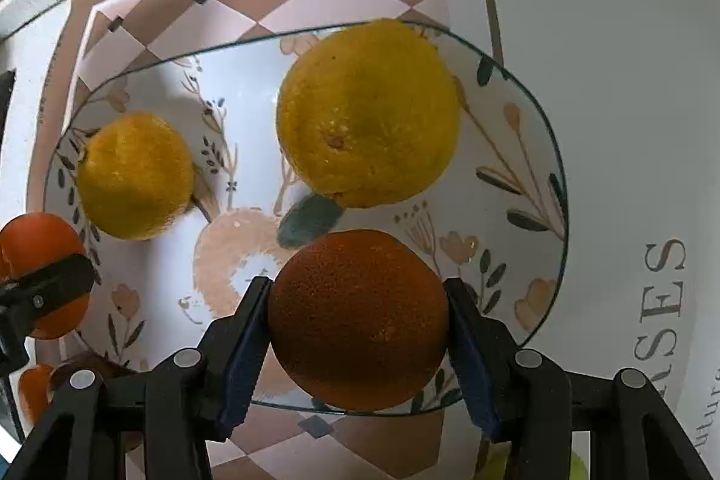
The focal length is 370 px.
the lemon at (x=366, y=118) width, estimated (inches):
2
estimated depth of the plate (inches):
5
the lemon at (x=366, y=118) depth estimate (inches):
4
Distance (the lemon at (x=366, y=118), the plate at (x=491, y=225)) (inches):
3
